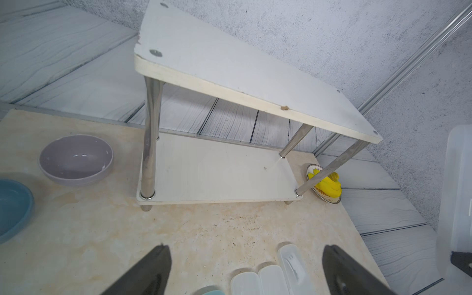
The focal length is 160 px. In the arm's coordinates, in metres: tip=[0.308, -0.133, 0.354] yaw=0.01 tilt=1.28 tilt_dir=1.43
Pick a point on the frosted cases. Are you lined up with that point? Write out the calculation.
Frosted cases: pixel (273, 280)
Where the gripper would land if lowered straight down: below the picture
Offset right in the picture ≈ 0.257 m
Offset up in the picture ≈ 0.053 m
Picture right, in the arm's axes = (cos(yaw), sin(yaw)) = (cos(0.01), sin(0.01)) = (1.000, 0.010)
Picture up, in the arm's axes = (-sin(yaw), cos(yaw)) = (-0.010, 1.000)
Move = offset right · picture right + offset up · picture up = 0.257 · (1.000, 0.010) + 0.053 · (-0.010, 1.000) = (0.256, 0.056) m
Goal = tip + move = (0.308, -0.133) + (0.256, 0.056) = (0.564, -0.077) m
Length of the move = √(0.256² + 0.056²) = 0.262 m
Lined up (within 0.02 m)? 0.262 ≥ 0.02, so no
